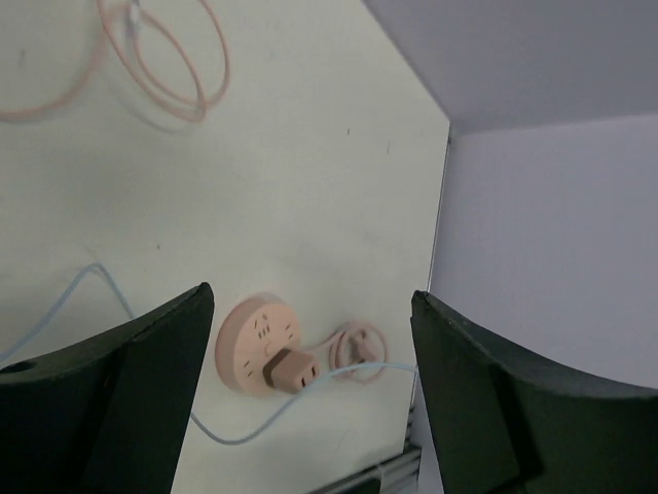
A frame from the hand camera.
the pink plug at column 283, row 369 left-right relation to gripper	left
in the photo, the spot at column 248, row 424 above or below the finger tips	below
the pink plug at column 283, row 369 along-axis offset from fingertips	3 in
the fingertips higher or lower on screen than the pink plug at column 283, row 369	higher
